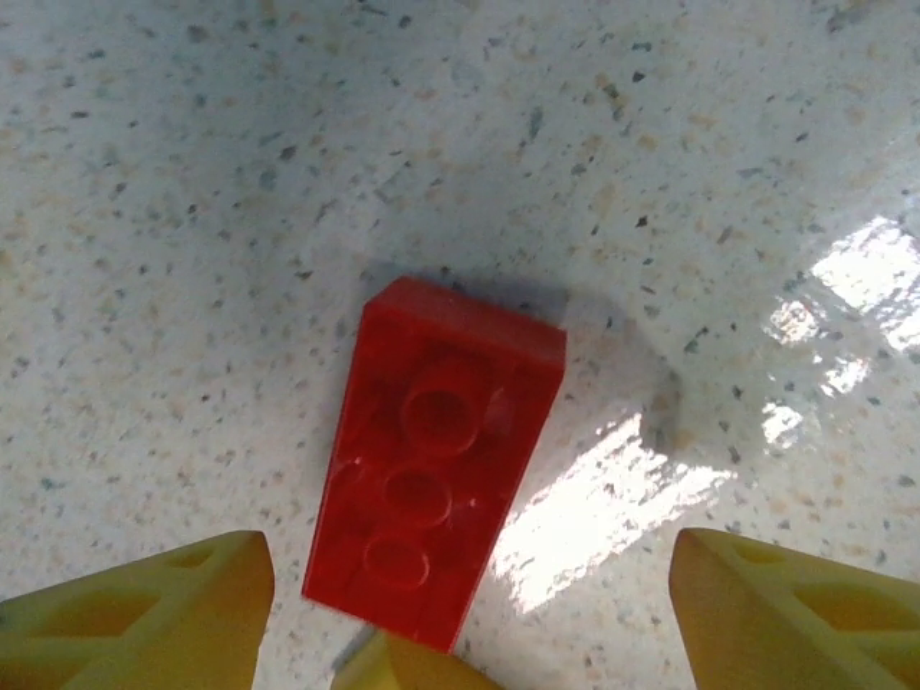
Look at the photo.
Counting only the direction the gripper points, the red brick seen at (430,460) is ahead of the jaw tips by 0.9 centimetres.
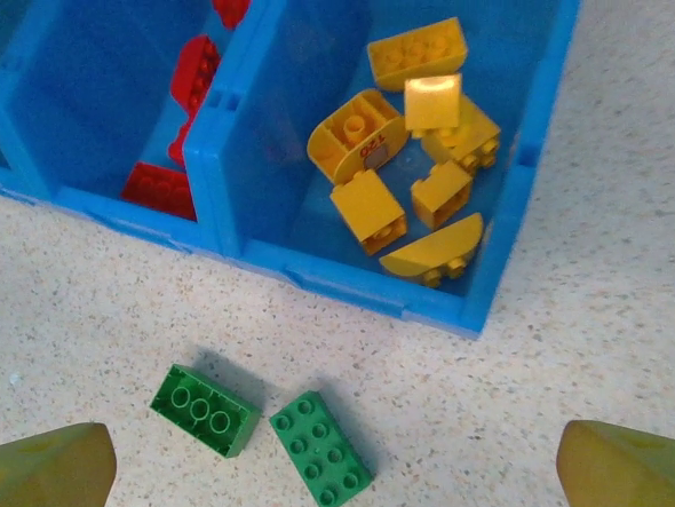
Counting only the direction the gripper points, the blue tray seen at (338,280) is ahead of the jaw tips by 15.1 centimetres.
